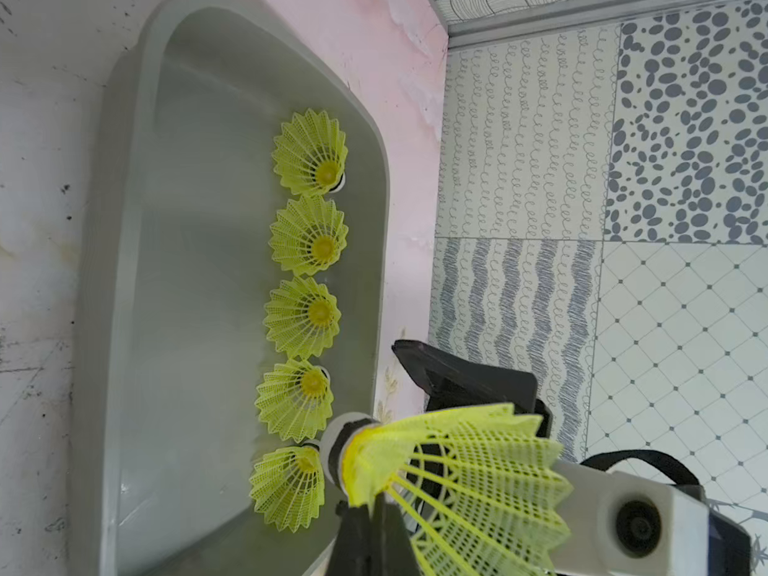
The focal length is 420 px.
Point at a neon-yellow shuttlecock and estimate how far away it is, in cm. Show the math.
Position in the image: (310, 152)
Edge pixels: (275, 148), (346, 157)
Size in the image = sqrt((346 - 275)^2 + (157 - 148)^2) = 72 px
True size: about 5.8 cm
Distance from the camera = focal length * true size / size in the image = 420 * 5.8 / 72 = 33.8 cm
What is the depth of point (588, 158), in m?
0.678
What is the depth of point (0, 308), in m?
0.190
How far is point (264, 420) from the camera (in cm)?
35.1
